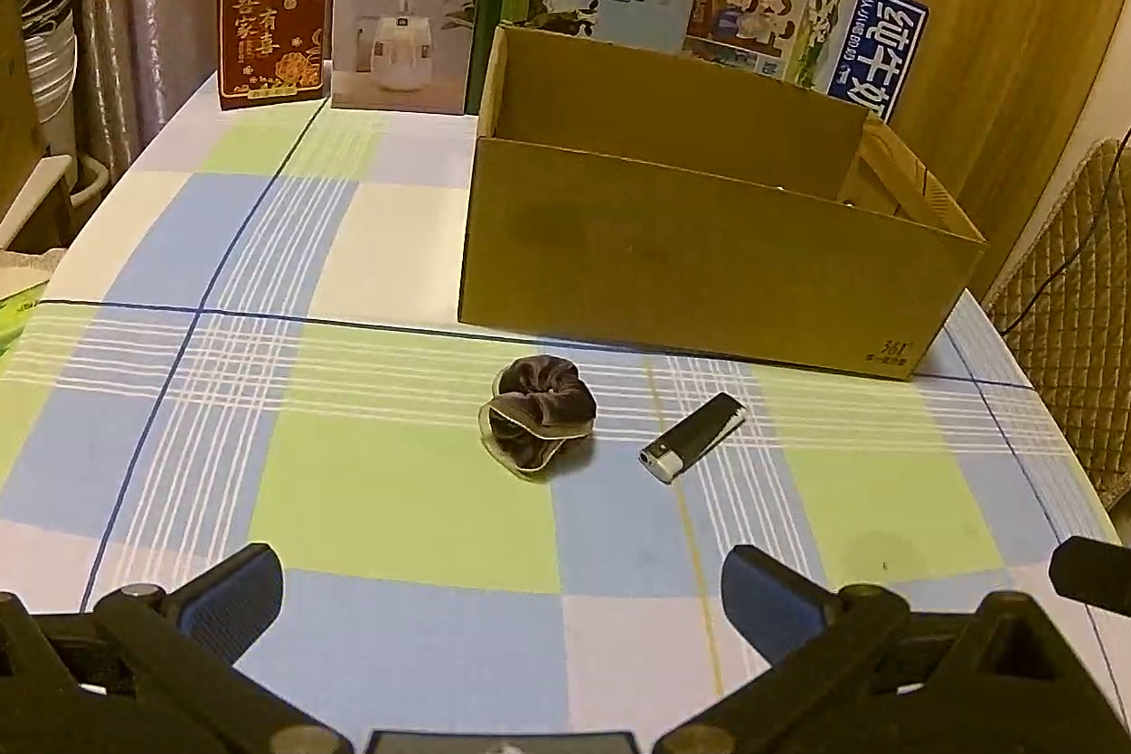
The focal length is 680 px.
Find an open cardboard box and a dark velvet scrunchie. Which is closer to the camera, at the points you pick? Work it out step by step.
Open cardboard box: at (702, 284), depth: about 38.8 cm
Dark velvet scrunchie: at (540, 417), depth: about 33.2 cm
Compare the depths: 33.2 < 38.8
Answer: dark velvet scrunchie
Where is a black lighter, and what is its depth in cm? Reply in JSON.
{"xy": [693, 438], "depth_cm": 37.1}
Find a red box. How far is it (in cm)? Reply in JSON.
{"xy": [273, 31], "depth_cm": 55.4}
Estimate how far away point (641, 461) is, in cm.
36.3
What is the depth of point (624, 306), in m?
0.405
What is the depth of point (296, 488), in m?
0.322
